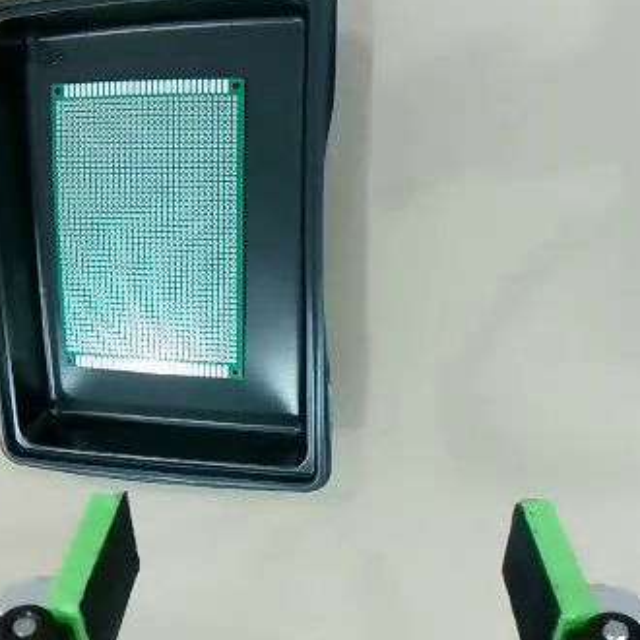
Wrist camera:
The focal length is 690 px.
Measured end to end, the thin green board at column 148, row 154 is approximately 120 millimeters.
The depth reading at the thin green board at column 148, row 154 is 262 millimeters.
